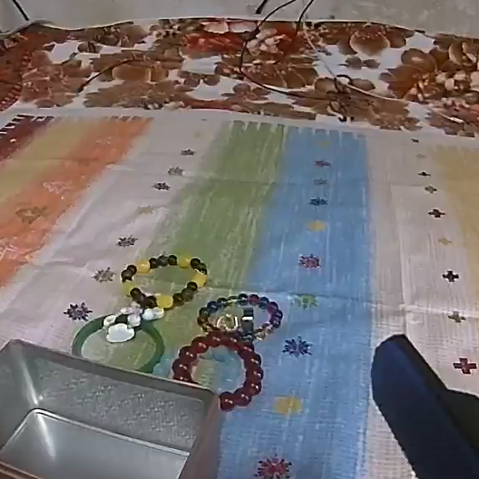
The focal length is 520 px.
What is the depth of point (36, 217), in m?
0.585
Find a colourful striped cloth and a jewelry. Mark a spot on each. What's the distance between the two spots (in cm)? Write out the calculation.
Colourful striped cloth: pixel (285, 215), depth ≈ 55.4 cm
Jewelry: pixel (197, 267), depth ≈ 48.5 cm
Difference in the image plane ≈ 11.1 cm
Depth difference = 55.4 − 48.5 = 6.9 cm
Total distance = √(difference in the image plane² + depth difference²) = √(11.1² + 6.9²) = 13.1 cm
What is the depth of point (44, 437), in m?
0.317
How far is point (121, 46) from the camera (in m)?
1.166
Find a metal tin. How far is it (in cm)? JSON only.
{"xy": [104, 461], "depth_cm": 30.1}
